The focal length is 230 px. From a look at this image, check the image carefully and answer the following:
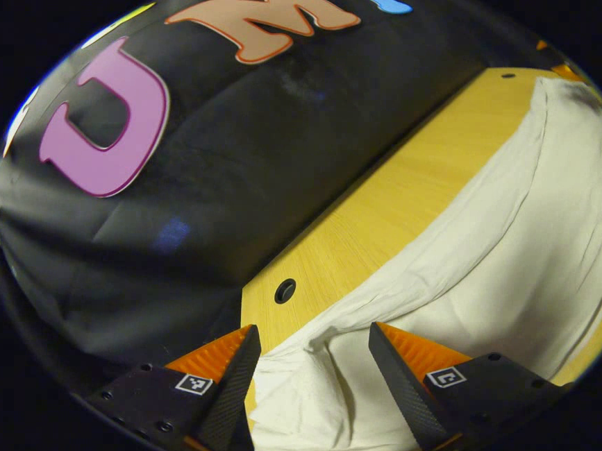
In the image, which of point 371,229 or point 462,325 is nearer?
point 462,325

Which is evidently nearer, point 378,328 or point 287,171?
point 378,328

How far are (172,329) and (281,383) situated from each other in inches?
14.57

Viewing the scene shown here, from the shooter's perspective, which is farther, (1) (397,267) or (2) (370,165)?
(2) (370,165)

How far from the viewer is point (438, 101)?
0.40m

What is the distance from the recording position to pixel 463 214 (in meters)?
0.18

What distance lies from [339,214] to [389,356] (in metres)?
0.32

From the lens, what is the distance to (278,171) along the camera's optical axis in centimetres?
38.8

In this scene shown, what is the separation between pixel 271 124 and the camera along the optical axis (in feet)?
1.13

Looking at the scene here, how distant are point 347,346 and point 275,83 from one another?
0.44 m

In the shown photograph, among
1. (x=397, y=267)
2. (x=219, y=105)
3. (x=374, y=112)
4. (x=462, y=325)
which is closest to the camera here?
(x=462, y=325)

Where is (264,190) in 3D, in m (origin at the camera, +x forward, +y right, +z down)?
(0.395, -0.067, -0.072)

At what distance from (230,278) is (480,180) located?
1.598ft

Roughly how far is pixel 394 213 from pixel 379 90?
30.4cm

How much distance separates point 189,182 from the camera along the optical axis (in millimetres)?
343

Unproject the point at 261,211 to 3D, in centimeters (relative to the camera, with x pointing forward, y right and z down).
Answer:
(41.3, -7.5, -2.9)

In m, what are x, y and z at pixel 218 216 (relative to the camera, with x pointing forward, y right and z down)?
(0.388, -0.152, -0.020)

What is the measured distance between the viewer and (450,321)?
12.7cm

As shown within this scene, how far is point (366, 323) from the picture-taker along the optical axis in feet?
0.61

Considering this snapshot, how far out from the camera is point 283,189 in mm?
407

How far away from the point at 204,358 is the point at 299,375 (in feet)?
0.48

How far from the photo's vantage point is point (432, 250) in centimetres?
18.7

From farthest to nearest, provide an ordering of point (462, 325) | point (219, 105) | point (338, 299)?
point (219, 105)
point (338, 299)
point (462, 325)
